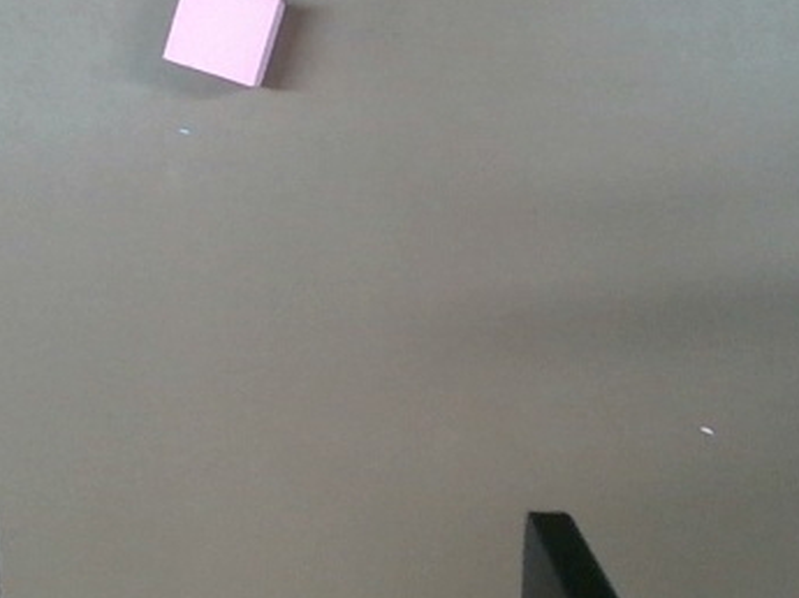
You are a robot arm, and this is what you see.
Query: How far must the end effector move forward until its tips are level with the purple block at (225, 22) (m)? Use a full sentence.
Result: Looking down the gripper's axis, the fingertips are behind the purple block at (225, 22) by 0.408 m.
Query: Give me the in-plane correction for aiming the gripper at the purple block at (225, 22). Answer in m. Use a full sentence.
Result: The in-plane displacement between the gripper axis and the purple block at (225, 22) amounts to 0.047 m to the left and 0.149 m up.
